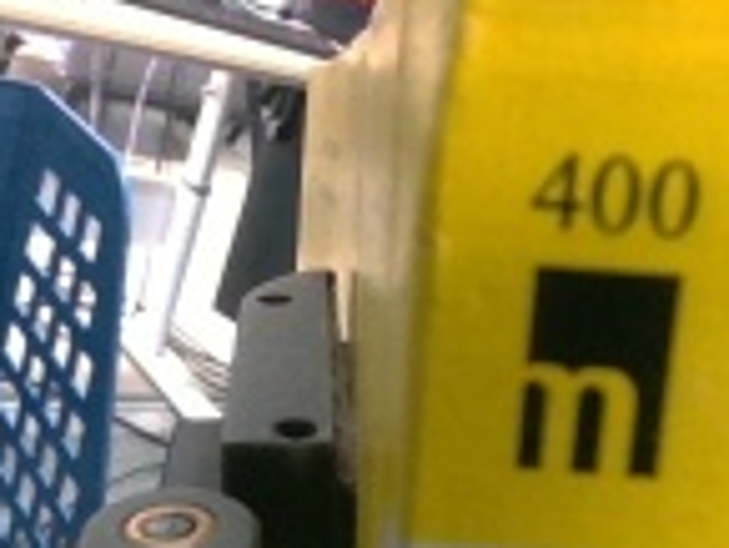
point (208, 404) distance to camera - 212.4cm.
camera range to point (87, 485) - 31.2cm.
distance camera to point (168, 128) - 292.8cm.
point (22, 515)–point (289, 248) distance - 182.0cm.
point (118, 289) to point (208, 404) straight line - 185.2cm.
point (37, 304) camera distance - 35.0cm.
direct distance point (168, 128)–point (87, 485) - 268.8cm.
more distant of point (118, 289) / point (22, 515) - Point (22, 515).
